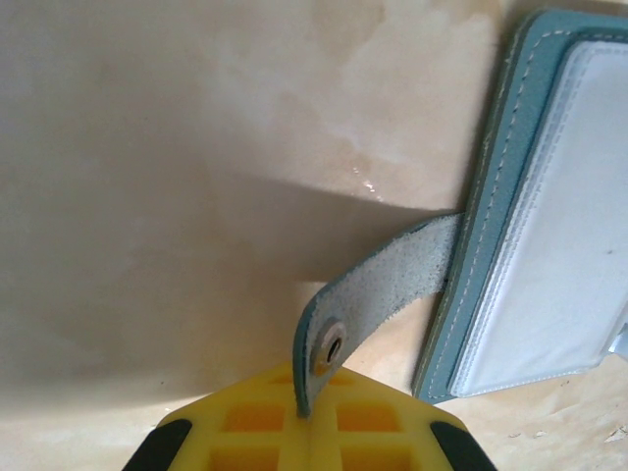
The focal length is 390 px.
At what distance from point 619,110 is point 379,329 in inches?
2.76

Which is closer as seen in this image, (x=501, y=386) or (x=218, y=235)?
(x=218, y=235)

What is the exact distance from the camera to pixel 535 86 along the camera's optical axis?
0.243 ft

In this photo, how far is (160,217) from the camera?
6.9 cm

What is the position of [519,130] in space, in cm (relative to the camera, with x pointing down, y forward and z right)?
(-2.2, 7.7, 4.3)

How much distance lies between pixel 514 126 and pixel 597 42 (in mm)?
19

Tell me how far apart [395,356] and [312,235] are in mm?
49

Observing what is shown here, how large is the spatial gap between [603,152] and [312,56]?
0.066m

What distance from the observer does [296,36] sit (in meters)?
0.062

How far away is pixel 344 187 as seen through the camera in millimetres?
78

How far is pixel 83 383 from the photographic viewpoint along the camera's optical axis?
8.1 cm

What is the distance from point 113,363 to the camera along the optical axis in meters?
0.081

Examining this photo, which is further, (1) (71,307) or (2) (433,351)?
(2) (433,351)

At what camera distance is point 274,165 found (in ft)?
0.233

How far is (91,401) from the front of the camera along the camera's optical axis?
8.4 centimetres

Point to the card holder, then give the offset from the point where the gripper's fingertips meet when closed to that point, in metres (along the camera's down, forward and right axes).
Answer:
(481, 255), offset (-0.030, -0.004, 0.040)

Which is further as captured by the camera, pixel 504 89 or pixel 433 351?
pixel 433 351

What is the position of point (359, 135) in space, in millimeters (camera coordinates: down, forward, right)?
(-20, 73, 10)
